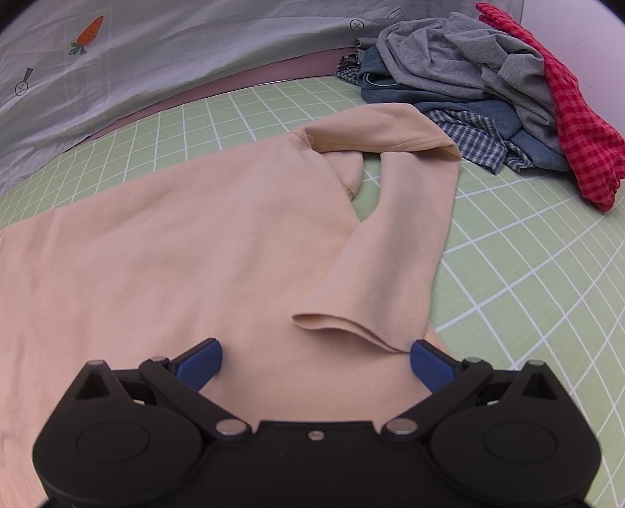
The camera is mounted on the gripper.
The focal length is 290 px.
**Question:** The cuff at x=343, y=325 and the green grid mat at x=527, y=254: how much farther off is the second one? Give it in meters. Round it.
**Answer:** roughly 0.06 m

**Question:** Pixel x=481, y=254 is how far from the camera? Give it in meters. Round it.
**Answer:** roughly 0.20 m

**Question:** Of pixel x=195, y=326 and pixel x=428, y=55, which one is farther from the camera?
**Answer:** pixel x=428, y=55

**Question:** What's the distance from my viewpoint to pixel x=511, y=126? Give it in meters. Round it.
**Answer:** roughly 0.27 m

**Question:** So how far away from us is pixel x=308, y=340 in this picture? Give it in meters. Round it.
**Answer:** roughly 0.15 m

